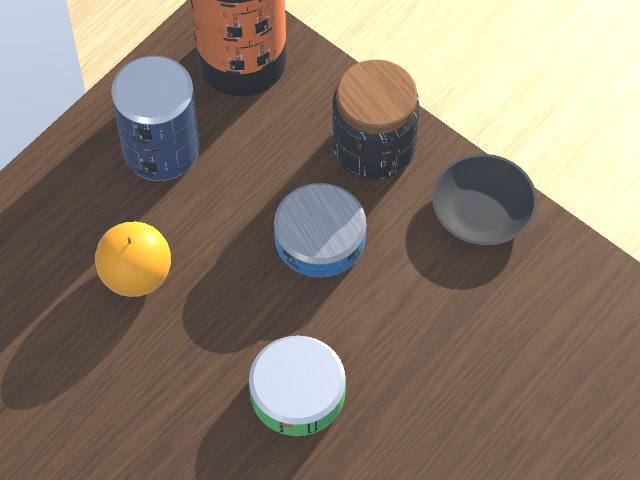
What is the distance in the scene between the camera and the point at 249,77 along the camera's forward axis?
5.624ft

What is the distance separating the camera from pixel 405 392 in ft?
5.230

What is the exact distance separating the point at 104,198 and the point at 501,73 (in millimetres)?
1154

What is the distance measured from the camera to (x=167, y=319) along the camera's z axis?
1628 millimetres

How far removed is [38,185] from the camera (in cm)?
169.5

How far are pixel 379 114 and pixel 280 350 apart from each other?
0.234 m

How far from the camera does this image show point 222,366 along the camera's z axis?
1606mm

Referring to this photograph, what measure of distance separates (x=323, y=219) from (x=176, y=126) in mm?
159

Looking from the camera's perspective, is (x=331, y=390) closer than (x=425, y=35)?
Yes

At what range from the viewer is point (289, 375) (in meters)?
1.564

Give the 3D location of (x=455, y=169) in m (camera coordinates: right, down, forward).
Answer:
(0.128, -0.067, 1.686)

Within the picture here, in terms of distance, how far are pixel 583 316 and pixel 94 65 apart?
1284mm

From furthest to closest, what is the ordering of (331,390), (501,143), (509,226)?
(501,143), (509,226), (331,390)

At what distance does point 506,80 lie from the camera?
8.888 feet

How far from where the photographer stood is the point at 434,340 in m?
1.618

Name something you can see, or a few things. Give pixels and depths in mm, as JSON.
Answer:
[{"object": "can", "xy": [297, 385], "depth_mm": 1559}, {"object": "jar", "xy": [375, 119], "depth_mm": 1616}]

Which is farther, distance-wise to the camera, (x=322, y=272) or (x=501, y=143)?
(x=501, y=143)

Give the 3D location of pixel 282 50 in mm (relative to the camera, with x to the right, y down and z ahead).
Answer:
(-36, -183, 1721)
